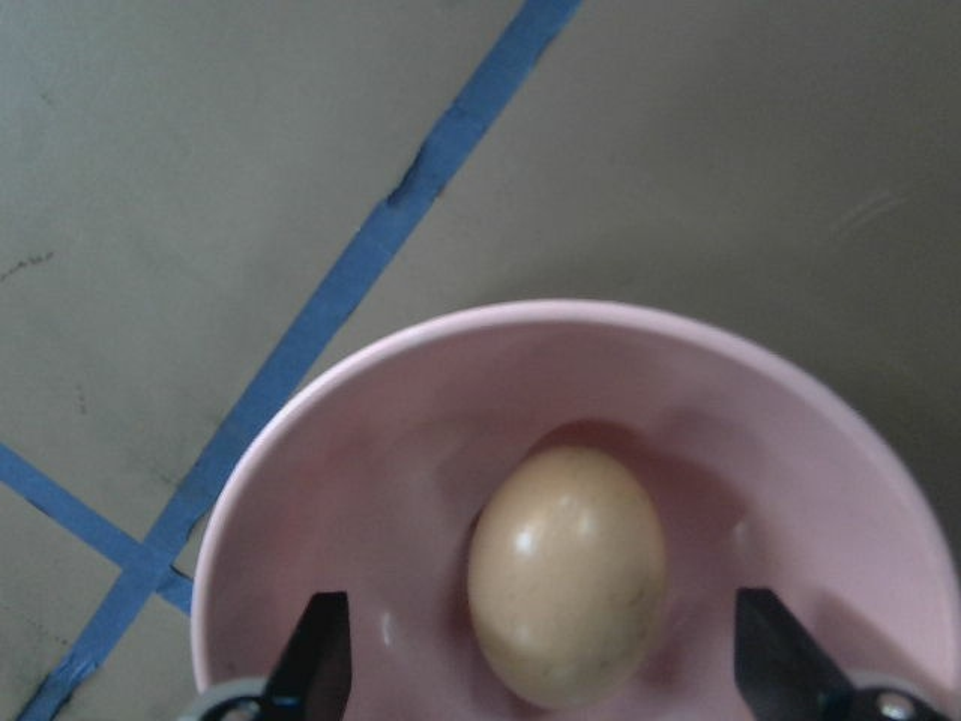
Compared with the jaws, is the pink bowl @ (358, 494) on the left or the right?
left
